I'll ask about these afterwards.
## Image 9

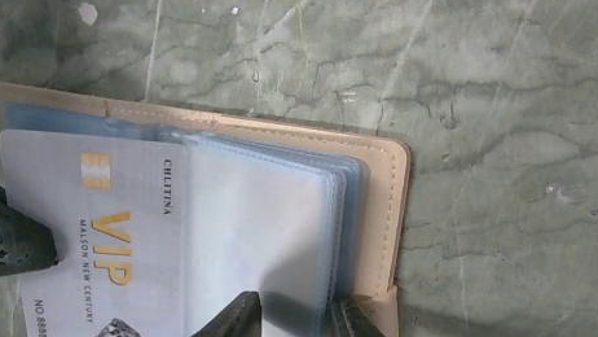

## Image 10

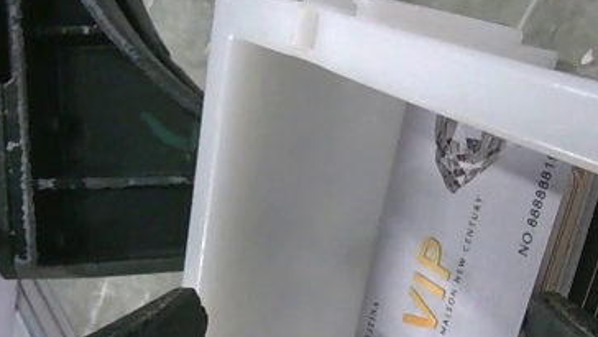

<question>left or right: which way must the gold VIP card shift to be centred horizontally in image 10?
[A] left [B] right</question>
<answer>A</answer>
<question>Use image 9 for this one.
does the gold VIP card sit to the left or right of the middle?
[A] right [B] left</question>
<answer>B</answer>
